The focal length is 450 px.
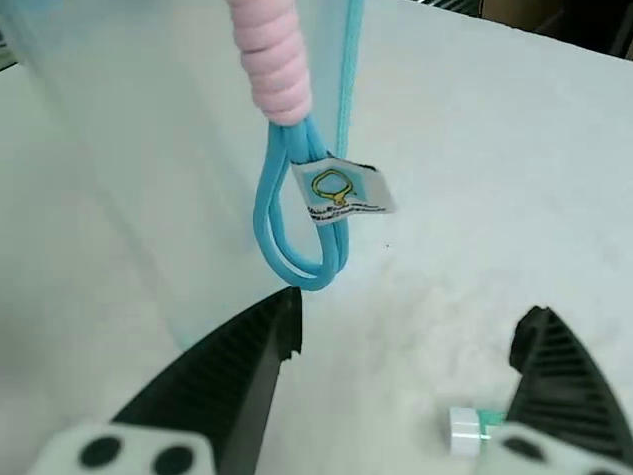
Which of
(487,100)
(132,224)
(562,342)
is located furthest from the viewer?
(487,100)

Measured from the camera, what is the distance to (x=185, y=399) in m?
0.088

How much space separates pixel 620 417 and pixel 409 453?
14.6 centimetres

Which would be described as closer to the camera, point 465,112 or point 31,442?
point 31,442

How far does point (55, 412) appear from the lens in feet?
0.796

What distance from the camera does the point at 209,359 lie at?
10.1cm

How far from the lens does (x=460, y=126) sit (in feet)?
1.242

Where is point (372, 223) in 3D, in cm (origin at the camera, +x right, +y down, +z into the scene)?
(3.8, -1.0, 30.7)

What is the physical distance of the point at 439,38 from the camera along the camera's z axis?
19.53 inches

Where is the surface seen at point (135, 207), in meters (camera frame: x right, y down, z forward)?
(-0.134, -0.022, 0.339)

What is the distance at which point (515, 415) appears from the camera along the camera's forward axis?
83 millimetres

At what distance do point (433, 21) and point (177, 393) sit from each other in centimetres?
54.7

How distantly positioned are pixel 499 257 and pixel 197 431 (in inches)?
9.53

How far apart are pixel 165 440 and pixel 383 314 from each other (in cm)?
19.7

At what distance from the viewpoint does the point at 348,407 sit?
0.226 metres

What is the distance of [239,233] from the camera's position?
313mm

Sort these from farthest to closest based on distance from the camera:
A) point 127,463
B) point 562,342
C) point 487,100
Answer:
point 487,100 → point 562,342 → point 127,463

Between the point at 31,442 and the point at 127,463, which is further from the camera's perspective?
the point at 31,442

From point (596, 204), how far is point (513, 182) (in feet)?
0.180

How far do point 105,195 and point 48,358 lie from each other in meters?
0.135

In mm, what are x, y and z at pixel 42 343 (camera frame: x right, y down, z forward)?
(-162, 63, 272)

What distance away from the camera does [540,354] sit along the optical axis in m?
0.100
